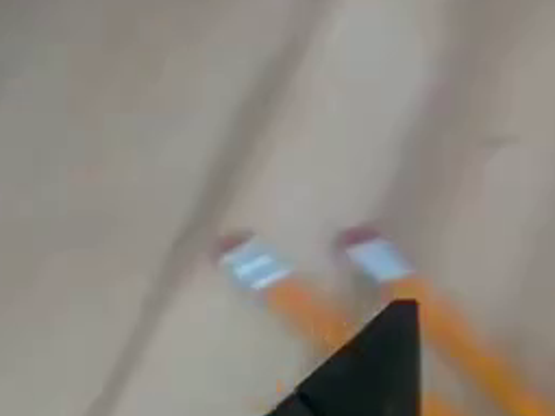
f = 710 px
[request] Check: the spot at pixel (514,70) nearer than 9.4 cm to camera?
A) No
B) Yes
[reply] A
[request] Check: the spot at pixel (264,99) nearer than 43 cm to camera?
A) Yes
B) No
[reply] A
[request] Check: the spot at pixel (101,40) nearer than 30 cm to camera?
A) Yes
B) No
[reply] A
[request] Check: the spot at pixel (442,129) nearer than 30 cm to camera?
A) Yes
B) No
[reply] A
[request] Check: the spot at pixel (38,393) nearer than 8.4 cm to camera?
A) No
B) Yes
[reply] A
[request] Check: the spot at pixel (51,136) nearer than 10 cm to camera?
A) Yes
B) No
[reply] B
